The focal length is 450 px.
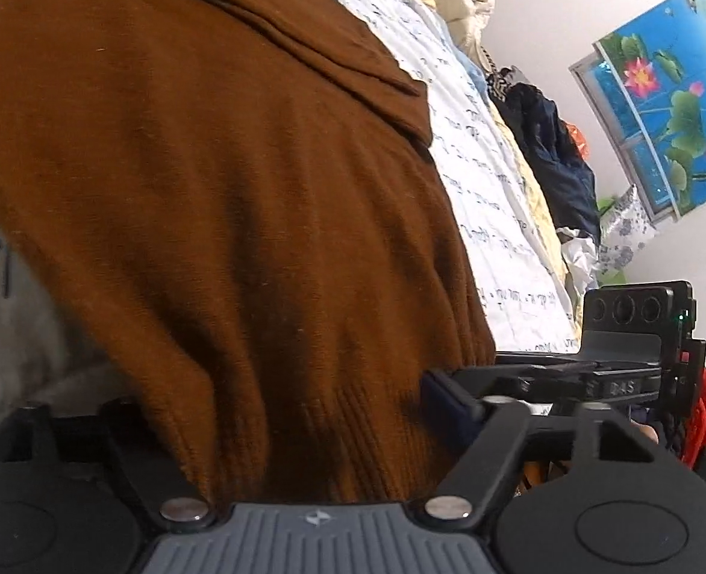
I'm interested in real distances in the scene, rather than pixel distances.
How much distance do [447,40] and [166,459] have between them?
1013 millimetres

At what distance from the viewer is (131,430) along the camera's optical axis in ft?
0.259

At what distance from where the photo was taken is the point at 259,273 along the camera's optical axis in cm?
17.5

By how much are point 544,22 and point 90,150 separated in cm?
248.7

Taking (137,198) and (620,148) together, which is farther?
(620,148)

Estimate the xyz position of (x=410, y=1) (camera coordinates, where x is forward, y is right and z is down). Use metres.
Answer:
(0.764, 0.125, -0.562)

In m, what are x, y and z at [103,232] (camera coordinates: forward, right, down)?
(0.127, -0.079, -0.017)

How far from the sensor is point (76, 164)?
12.7 centimetres

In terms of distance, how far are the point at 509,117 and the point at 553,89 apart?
131.2cm

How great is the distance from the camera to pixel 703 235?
7.315 ft

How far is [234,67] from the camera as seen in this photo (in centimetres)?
23.1

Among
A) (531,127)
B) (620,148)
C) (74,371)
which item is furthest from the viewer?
(620,148)

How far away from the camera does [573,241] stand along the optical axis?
1087 millimetres

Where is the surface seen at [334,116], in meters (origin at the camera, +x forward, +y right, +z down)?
(0.300, -0.012, -0.119)

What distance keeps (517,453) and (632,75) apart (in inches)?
104.34

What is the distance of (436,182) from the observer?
0.404 m

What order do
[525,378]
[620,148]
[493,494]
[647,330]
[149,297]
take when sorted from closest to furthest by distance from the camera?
[493,494] < [149,297] < [525,378] < [647,330] < [620,148]

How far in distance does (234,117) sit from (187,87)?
2.8 cm

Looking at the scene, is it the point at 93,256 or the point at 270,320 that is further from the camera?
the point at 270,320

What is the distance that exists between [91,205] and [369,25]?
51.7 cm

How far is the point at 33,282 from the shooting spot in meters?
0.109

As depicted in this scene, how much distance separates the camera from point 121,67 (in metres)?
0.158

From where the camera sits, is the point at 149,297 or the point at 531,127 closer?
the point at 149,297
